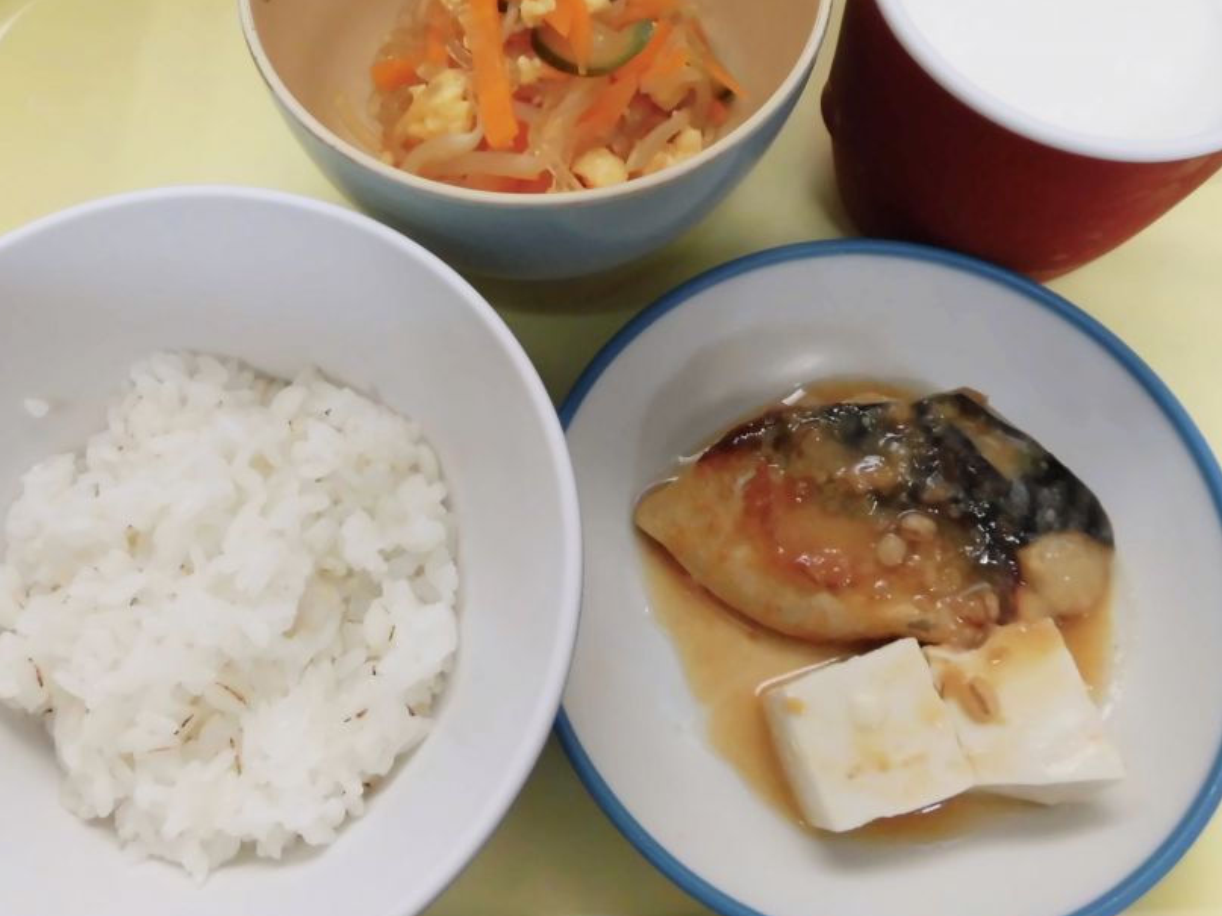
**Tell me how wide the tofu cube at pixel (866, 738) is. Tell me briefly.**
Just about 0.040 m.

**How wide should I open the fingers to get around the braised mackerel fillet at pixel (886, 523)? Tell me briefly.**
About 0.051 m.

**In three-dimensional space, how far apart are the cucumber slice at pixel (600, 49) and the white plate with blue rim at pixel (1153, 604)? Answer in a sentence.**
My estimate is 0.174 m.

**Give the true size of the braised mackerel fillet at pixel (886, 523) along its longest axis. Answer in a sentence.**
That's around 0.103 m.

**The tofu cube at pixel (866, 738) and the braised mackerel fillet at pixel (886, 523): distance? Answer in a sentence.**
I get 0.051 m.

